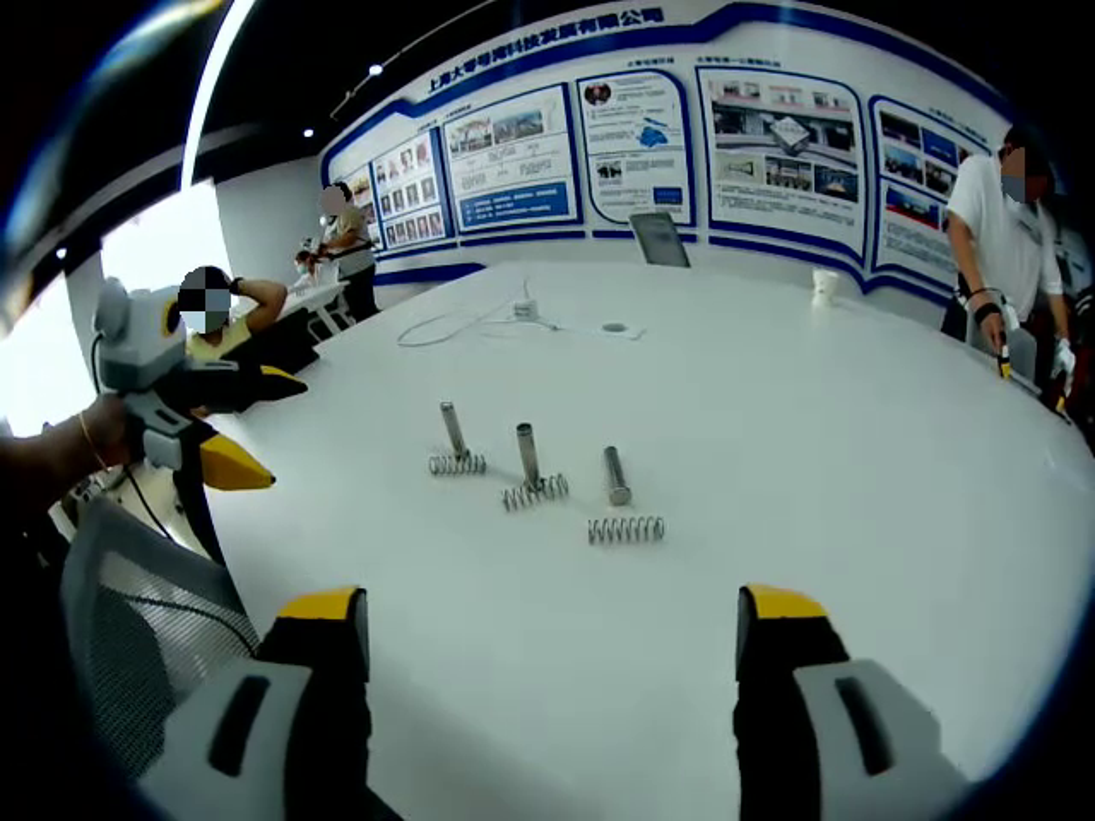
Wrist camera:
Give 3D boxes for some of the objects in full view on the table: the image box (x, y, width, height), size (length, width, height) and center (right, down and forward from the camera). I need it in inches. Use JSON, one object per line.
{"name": "metal pin", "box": [604, 446, 27, 60], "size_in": [2.0, 0.6, 0.6], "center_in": [2.1, 2.0, 10.8]}

